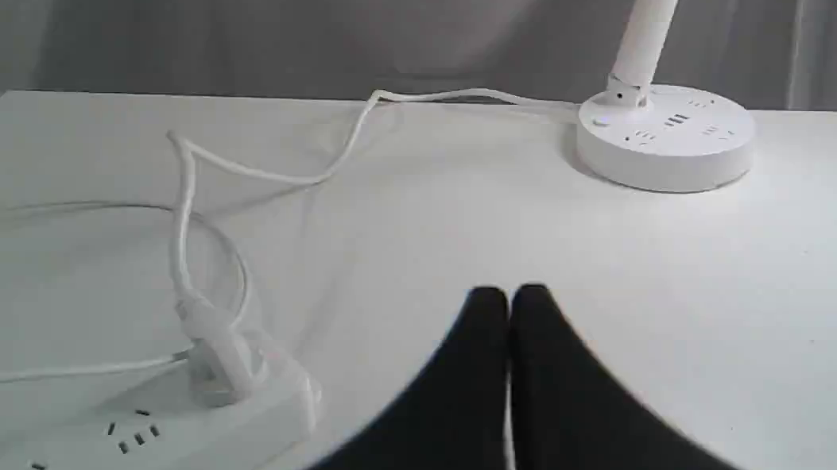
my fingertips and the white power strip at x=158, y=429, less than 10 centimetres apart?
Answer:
No
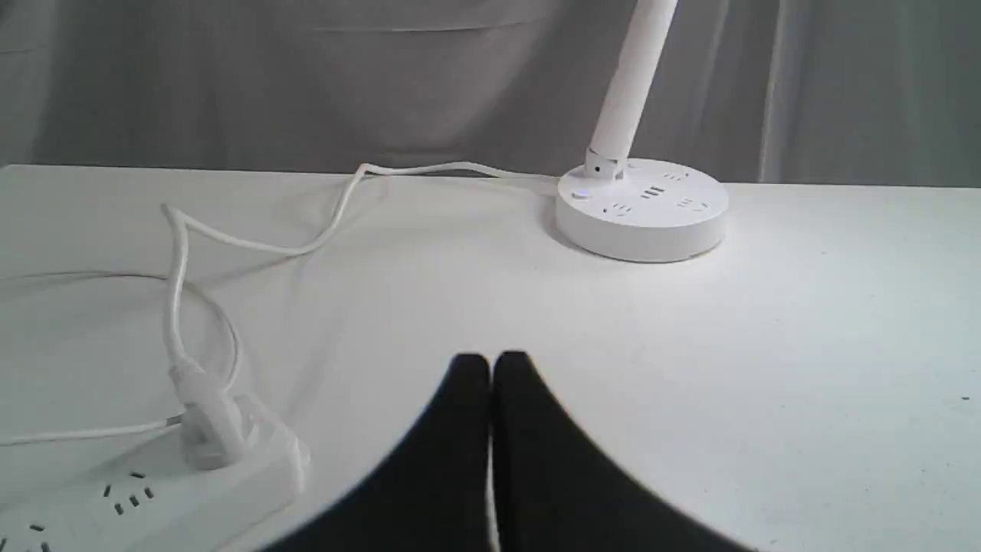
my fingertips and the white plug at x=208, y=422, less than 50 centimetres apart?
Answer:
Yes
